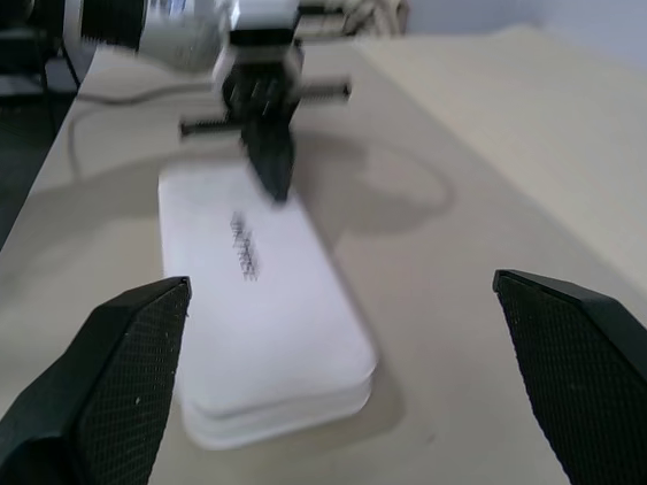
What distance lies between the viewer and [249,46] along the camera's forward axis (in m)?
0.277

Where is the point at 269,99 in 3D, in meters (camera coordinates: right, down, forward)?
(-0.035, -0.093, 0.295)

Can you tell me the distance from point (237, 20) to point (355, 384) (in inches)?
8.10

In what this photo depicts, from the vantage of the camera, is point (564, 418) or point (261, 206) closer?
point (564, 418)

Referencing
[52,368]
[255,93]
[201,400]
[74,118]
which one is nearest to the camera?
[52,368]

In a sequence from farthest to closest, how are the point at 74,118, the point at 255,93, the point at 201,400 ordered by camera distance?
1. the point at 74,118
2. the point at 255,93
3. the point at 201,400

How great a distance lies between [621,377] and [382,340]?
17.9cm

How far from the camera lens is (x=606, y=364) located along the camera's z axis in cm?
6.7

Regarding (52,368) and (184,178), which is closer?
(52,368)

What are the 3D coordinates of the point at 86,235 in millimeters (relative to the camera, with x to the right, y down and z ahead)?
(-161, -5, 302)

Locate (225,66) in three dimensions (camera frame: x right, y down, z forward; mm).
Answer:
(-63, -115, 293)

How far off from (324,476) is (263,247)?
0.132 m

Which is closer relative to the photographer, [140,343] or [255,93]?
[140,343]

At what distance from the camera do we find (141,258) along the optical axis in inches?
11.09

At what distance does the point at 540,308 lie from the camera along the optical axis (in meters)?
0.085

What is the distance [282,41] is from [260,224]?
0.113 m

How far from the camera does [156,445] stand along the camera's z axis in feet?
0.257

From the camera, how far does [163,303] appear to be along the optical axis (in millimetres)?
85

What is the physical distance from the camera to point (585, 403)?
7.1 cm

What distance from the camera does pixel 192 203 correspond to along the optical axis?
0.301 metres

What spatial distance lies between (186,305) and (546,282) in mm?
76

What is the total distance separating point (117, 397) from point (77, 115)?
467 mm

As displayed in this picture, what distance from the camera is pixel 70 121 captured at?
43.8 centimetres
